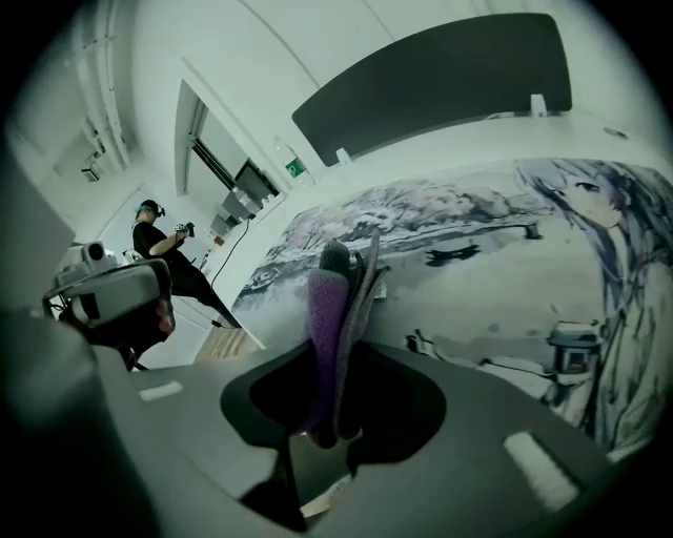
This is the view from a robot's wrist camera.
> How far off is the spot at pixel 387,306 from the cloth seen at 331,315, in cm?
5.3
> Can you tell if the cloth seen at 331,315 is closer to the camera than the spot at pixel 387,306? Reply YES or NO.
YES.
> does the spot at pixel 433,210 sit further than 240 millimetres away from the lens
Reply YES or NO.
NO.
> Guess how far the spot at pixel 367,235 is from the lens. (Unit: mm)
193
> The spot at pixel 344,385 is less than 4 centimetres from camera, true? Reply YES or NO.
NO.
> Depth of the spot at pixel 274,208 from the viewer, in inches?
27.9
